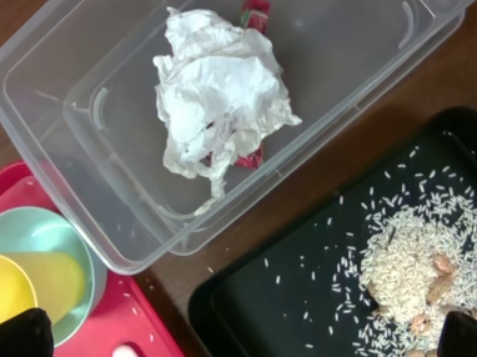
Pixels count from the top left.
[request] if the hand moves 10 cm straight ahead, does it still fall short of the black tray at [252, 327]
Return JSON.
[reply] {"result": true}
